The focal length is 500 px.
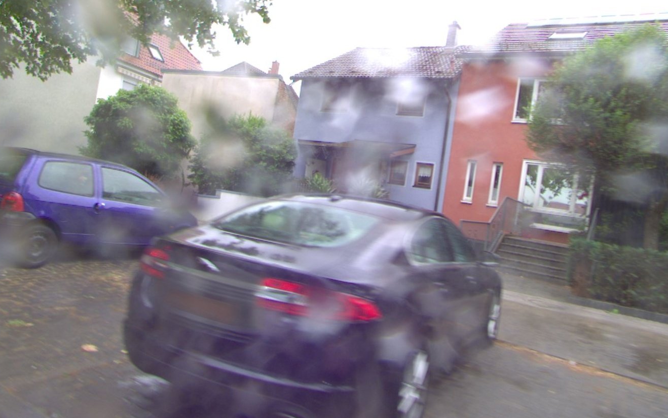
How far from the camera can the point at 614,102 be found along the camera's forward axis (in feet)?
31.6

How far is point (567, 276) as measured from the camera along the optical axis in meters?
12.1

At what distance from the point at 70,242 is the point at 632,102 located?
10.8 metres

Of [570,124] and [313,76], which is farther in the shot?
[313,76]

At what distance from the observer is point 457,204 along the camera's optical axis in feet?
57.0

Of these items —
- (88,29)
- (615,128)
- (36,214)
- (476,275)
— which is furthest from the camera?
(88,29)

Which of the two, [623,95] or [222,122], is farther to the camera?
[222,122]

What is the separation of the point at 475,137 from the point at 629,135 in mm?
8098

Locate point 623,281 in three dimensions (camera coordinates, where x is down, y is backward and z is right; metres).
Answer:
(1.28, -9.11, 5.30)

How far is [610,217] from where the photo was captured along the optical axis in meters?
11.9

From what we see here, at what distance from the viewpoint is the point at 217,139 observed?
1984 cm

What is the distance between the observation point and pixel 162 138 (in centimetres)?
1972

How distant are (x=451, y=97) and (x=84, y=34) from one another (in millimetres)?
12081

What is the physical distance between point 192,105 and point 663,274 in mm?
21340

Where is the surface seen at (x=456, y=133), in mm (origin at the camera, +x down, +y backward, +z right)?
(-2567, -17511, 4341)

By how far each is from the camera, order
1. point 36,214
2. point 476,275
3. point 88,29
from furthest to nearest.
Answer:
point 88,29 → point 36,214 → point 476,275

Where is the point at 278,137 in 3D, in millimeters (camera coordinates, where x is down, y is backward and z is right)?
(-2847, -20534, -2272)

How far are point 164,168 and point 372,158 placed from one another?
35.4ft

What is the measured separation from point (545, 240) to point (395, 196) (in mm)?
5451

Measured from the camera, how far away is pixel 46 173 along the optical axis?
6.40 m

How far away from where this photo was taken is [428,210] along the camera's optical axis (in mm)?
17913

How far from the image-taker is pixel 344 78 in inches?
754

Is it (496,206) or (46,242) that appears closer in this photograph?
(46,242)
